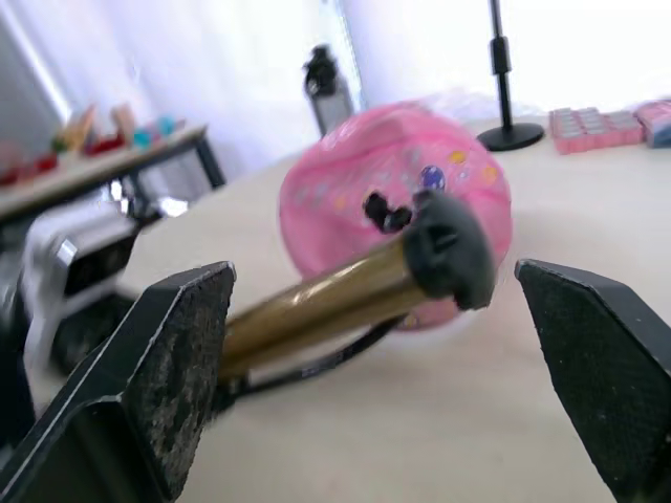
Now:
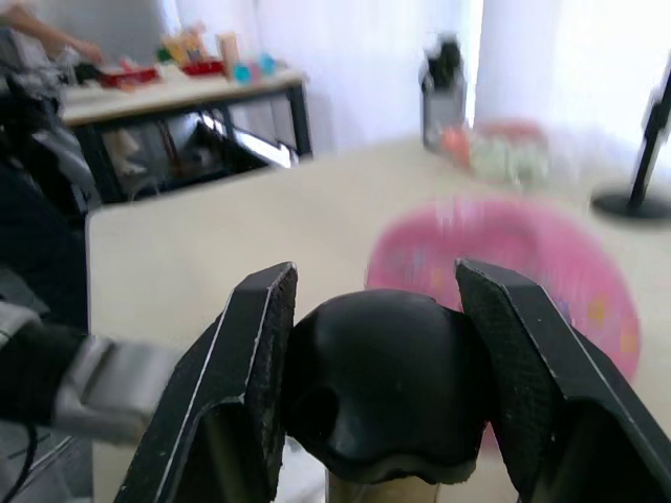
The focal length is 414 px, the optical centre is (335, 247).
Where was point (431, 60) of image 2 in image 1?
[309, 66]
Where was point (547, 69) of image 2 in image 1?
[410, 54]
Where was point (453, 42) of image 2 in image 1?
[325, 47]
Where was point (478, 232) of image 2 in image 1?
[360, 147]
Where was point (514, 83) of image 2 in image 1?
[387, 75]
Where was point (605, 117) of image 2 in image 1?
[467, 79]
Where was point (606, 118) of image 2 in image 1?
[468, 80]
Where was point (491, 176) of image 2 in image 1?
hidden
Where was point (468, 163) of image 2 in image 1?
hidden
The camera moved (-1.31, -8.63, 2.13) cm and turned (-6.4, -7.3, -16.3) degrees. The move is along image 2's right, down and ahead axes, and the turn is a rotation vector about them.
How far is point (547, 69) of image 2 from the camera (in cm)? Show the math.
Match in image 1: (410, 54)
Lens distortion: small
Corrected for the turn = (410, 54) rotated by (6.4, 7.3, 16.3) degrees = (536, 26)
Disparity in y = 26 - 69 = -43 px
Pixels from centre = 26 - 247 = -221 px
Depth = (focal length · move down - pixels from centre · move ahead) / disparity = (414 · (-8.63) - (-221) · 2.13) / (-43) = (-3572.82 - (-470.73)) / (-43) = -3102.09 / (-43) = 72.1 cm
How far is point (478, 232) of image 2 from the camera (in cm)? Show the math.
Match in image 1: (360, 147)
Lens distortion: small
Corrected for the turn = (360, 147) rotated by (6.4, 7.3, 16.3) degrees = (450, 114)
Disparity in y = 114 - 232 = -118 px
Pixels from centre = 114 - 247 = -133 px
Depth = (focal length · move down - pixels from centre · move ahead) / disparity = (414 · (-8.63) - (-133) · 2.13) / (-118) = (-3572.82 - (-283.29)) / (-118) = -3289.53 / (-118) = 27.9 cm
